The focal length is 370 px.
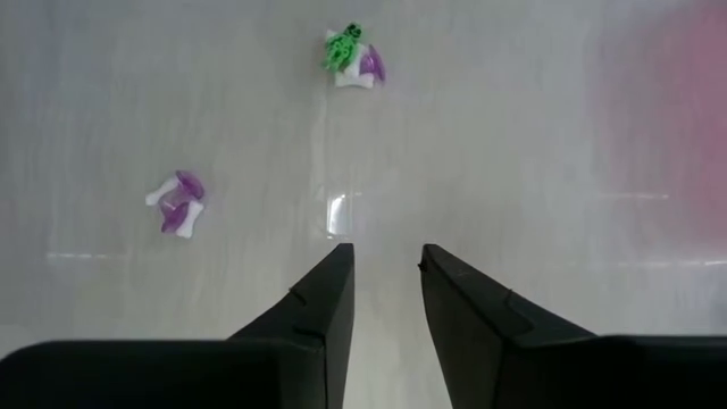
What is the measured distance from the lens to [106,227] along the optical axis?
241 mm

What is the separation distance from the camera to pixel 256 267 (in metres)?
0.233

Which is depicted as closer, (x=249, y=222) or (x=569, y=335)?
(x=569, y=335)

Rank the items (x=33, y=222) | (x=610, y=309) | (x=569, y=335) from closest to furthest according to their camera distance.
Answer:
(x=569, y=335), (x=610, y=309), (x=33, y=222)

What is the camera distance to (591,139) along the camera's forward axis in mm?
224

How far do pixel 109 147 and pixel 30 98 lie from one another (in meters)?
0.070

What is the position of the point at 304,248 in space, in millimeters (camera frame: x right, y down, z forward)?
(-36, 29, 231)

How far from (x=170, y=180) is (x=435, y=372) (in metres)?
0.205

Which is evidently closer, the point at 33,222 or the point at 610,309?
the point at 610,309

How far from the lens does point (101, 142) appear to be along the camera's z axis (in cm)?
24.6

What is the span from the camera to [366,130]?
0.768 ft

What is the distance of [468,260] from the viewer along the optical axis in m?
0.224

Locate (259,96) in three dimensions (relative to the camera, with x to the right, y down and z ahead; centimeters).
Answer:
(-6.7, -6.9, 24.1)

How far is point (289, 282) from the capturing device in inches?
9.07

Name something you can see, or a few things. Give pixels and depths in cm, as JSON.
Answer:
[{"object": "green trinket", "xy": [342, 48], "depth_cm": 22.6}]

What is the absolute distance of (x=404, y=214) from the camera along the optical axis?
0.750 ft

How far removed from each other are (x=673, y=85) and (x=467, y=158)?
133mm

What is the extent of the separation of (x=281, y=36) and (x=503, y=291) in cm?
22.5
